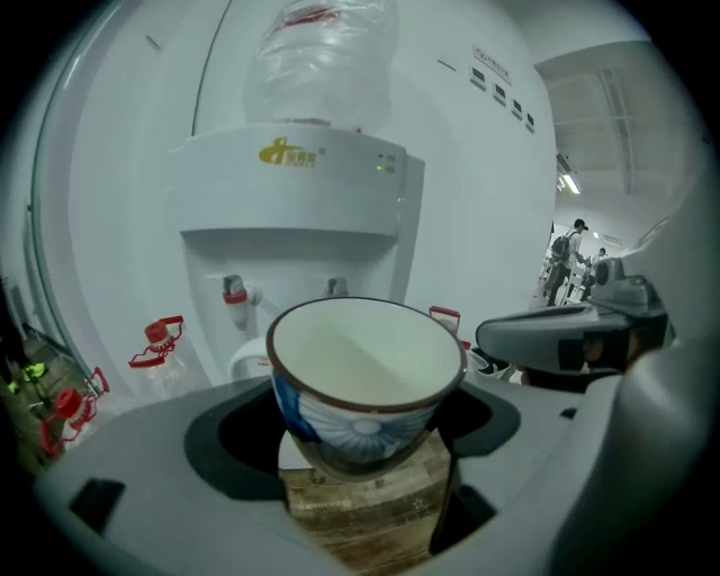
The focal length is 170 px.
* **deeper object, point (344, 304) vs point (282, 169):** Point (282, 169).
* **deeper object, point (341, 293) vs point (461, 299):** Point (461, 299).
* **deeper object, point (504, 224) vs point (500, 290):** Point (500, 290).
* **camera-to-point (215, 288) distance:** 15.5 centimeters.
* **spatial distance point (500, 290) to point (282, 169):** 96.5 centimeters.
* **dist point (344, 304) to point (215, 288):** 16.2 centimeters.
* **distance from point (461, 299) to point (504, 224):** 38.2 centimeters.
